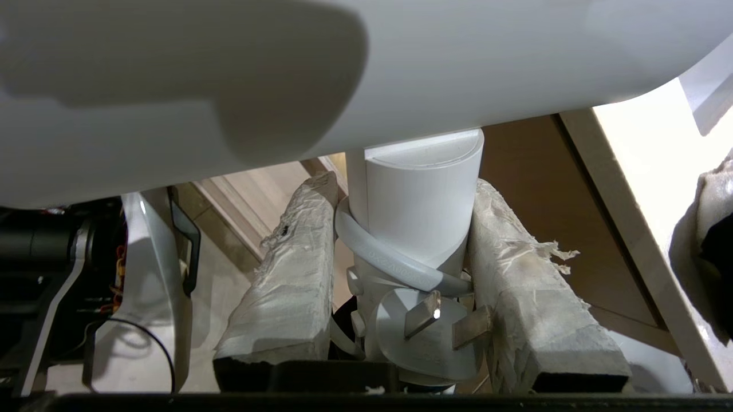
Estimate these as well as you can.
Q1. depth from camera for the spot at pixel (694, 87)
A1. 491 millimeters

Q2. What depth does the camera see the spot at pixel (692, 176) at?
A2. 416 millimeters

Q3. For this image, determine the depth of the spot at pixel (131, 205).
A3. 727 millimeters

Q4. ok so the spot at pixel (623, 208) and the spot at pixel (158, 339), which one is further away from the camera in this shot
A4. the spot at pixel (158, 339)

